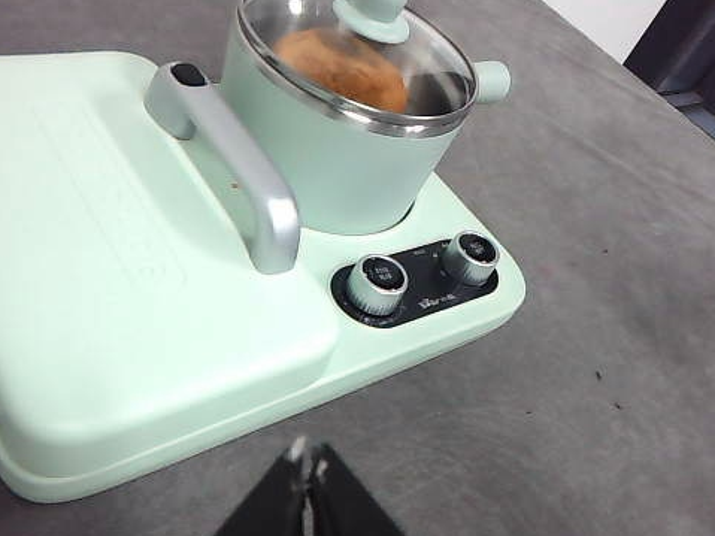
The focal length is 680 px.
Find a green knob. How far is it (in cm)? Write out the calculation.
Pixel: (372, 12)
Edges: (335, 3), (405, 3)
Size in pixels = 405 - 335 = 70 px
Physical size: about 4.3 cm
Distance = focal length * physical size / size in pixels = 680 * 4.3 / 70 = 41.8 cm
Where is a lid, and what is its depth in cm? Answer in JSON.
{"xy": [345, 44], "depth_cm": 41.9}
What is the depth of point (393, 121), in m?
0.375
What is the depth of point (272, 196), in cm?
32.9
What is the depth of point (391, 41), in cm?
39.8
